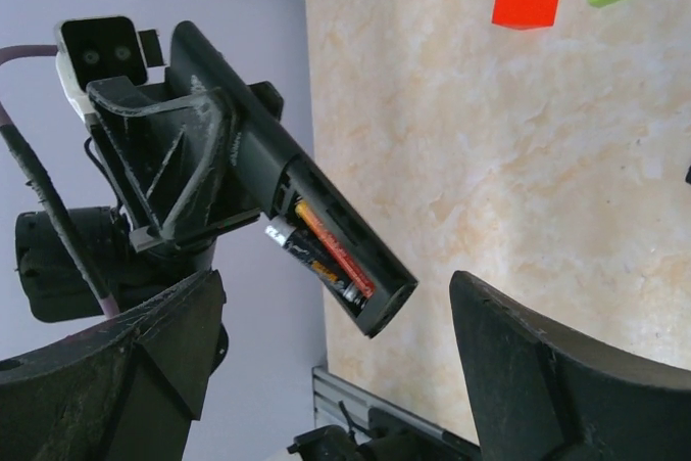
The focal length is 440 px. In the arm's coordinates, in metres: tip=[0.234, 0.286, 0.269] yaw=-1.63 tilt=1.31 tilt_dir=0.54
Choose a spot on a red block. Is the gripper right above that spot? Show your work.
Red block: at (524, 11)
Going straight down, the gripper lands at: (350, 278)
Gap right in the image: about -0.113 m, ignoring height (the point only appears right of the landing spot because of the viewpoint)
Gap up in the image: about 0.202 m
Image right, in the arm's axes = (cos(yaw), sin(yaw)) = (cos(-1.63), sin(-1.63)) = (-0.059, -0.998)
Image up, in the arm's axes = (-sin(yaw), cos(yaw)) = (0.998, -0.059)
Move = gap right * image right + gap up * image up = -0.113 * (-0.059, -0.998) + 0.202 * (0.998, -0.059) = (0.208, 0.101) m
New position = tip + move = (0.234, 0.286) + (0.208, 0.101) = (0.442, 0.387) m
Distance to move = sqrt(0.208^2 + 0.101^2) = 0.231 m
Lined up (within 0.02 m)? 0.231 >= 0.02, so no
